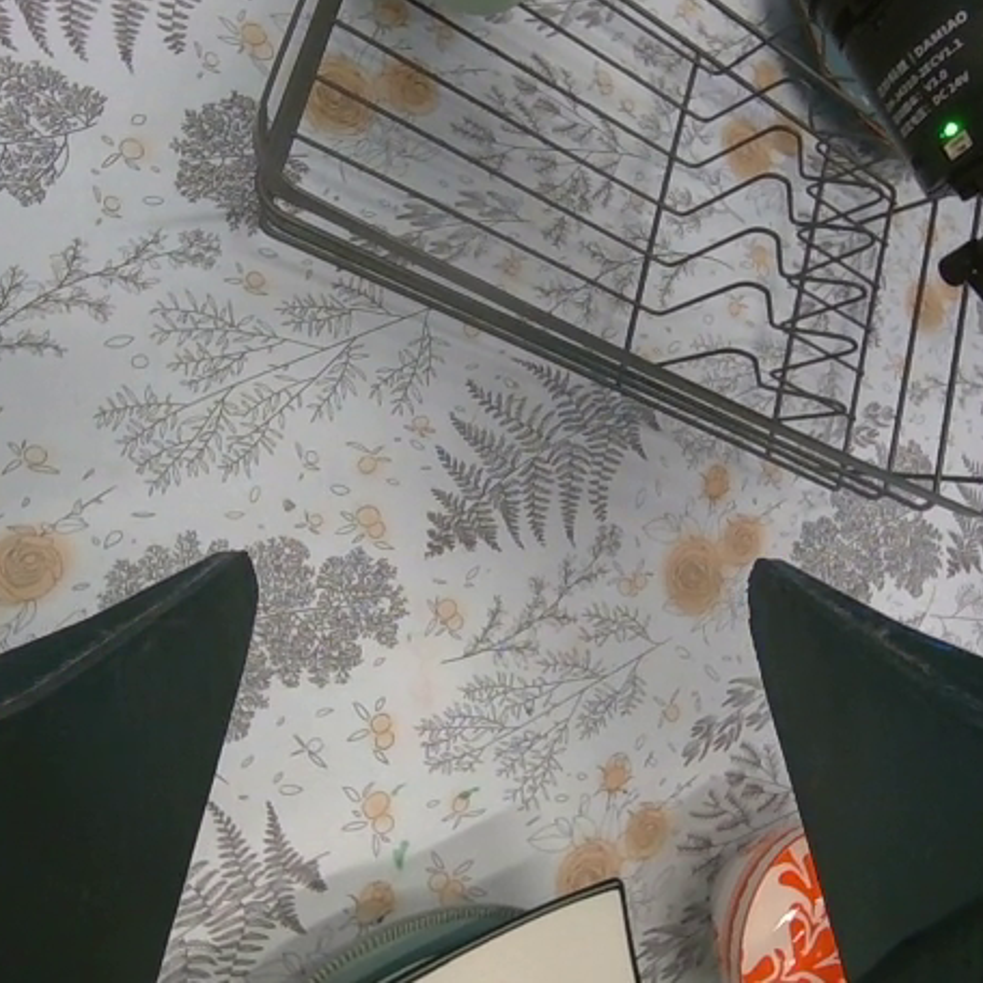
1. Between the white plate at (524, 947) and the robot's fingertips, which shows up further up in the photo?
The robot's fingertips
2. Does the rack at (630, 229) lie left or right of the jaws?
Right
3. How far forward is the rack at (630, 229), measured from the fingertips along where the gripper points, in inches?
13.0 in
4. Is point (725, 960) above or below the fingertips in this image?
Below
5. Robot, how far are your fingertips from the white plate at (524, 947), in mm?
272 mm
